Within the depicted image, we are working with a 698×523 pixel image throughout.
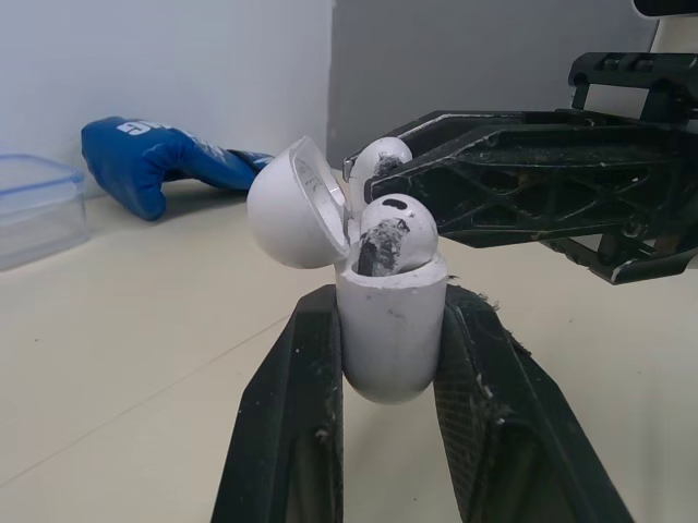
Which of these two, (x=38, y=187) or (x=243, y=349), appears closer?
(x=243, y=349)

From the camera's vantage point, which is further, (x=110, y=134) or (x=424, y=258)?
(x=110, y=134)

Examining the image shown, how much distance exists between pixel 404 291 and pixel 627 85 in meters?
0.094

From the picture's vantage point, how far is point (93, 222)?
19.91 inches

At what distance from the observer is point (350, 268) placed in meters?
0.071

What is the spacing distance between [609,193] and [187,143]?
483mm

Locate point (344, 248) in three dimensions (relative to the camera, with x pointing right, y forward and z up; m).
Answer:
(-0.001, 0.070, 0.002)

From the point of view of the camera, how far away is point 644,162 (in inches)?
3.77

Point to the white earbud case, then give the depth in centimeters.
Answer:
[389,327], 7.1 centimeters

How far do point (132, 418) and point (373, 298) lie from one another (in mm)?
239

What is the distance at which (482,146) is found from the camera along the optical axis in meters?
0.089

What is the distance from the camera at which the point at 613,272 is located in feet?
0.367

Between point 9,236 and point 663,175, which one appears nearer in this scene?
point 663,175

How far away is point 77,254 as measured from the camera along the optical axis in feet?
1.434

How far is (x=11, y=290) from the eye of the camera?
0.370 metres

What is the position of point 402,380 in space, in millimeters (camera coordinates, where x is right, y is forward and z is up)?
(9, 77, -22)

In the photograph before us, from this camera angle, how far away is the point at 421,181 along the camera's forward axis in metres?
0.086

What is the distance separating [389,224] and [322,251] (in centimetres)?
1.4
